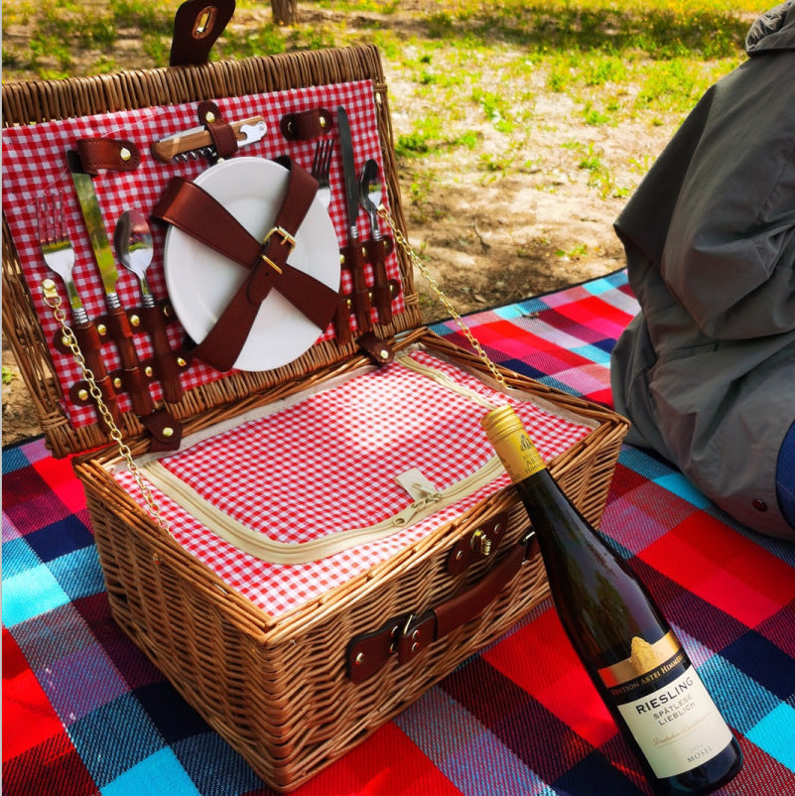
- Euclidean distance the point at <107, 111> to the wine bottle at <619, 632> (cm): 53.1
- Euclidean distance the white ceramic plate at <225, 276> to the gold chain at <99, 402> (cm): 15.0
- Euclidean distance the point at <773, 41> to the silver knife at <110, 287> (cm): 58.7
- Euclidean distance the point at <28, 630> to the point at <591, 646> (cm): 45.5
